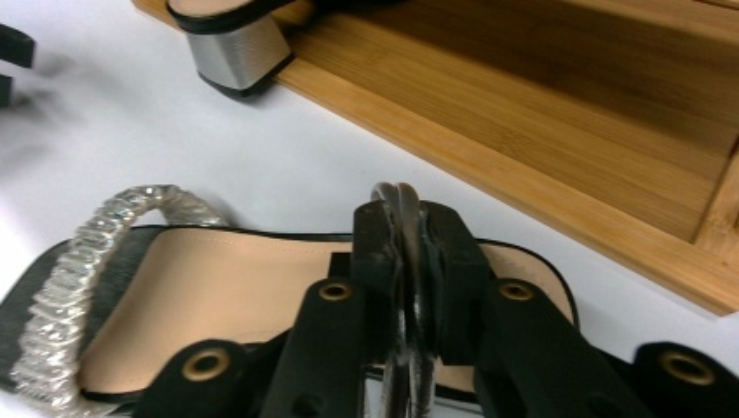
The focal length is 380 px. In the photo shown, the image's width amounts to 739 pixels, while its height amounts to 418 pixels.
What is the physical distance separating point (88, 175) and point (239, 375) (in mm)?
247

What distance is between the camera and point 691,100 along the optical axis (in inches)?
8.25

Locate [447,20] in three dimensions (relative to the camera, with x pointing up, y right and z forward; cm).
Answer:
(13.6, 5.7, 27.3)

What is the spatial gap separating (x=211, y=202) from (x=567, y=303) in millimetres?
187

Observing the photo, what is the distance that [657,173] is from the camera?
187 millimetres

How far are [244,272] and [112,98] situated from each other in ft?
0.676

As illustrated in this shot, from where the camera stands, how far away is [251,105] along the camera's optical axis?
0.834ft

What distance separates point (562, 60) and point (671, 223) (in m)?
0.122

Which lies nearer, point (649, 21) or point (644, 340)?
point (644, 340)

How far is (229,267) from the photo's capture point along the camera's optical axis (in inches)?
6.63

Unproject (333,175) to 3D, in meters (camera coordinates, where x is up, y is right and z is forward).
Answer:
(0.019, -0.020, 0.215)

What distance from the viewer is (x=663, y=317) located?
15.7cm

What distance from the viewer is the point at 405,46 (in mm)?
263

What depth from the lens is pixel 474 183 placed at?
0.649ft

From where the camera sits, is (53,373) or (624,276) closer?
(53,373)

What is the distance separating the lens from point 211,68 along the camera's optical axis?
0.766ft

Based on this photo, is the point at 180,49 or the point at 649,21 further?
the point at 180,49

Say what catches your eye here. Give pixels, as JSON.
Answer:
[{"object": "thin silver ankle strap", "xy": [401, 209]}, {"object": "glittery toe band", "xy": [70, 288]}]
